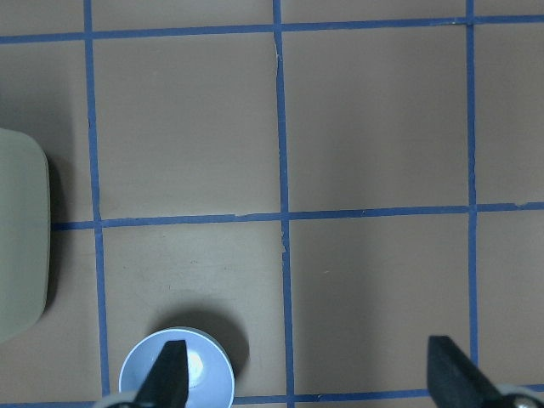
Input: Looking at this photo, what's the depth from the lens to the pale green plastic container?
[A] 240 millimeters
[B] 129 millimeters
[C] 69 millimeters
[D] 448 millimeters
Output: [D]
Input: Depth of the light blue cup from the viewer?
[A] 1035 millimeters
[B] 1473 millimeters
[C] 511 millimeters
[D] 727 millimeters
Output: [C]
